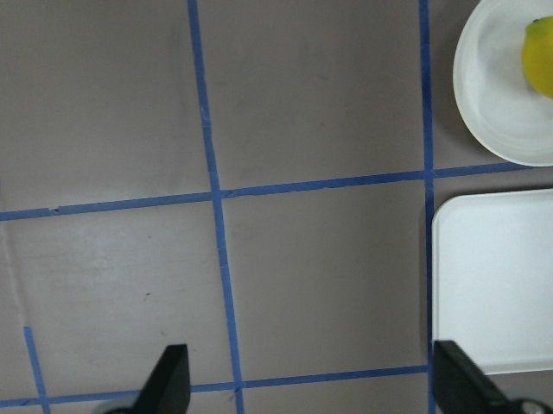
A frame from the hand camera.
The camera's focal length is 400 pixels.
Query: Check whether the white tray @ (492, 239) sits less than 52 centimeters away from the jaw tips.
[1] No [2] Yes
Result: 2
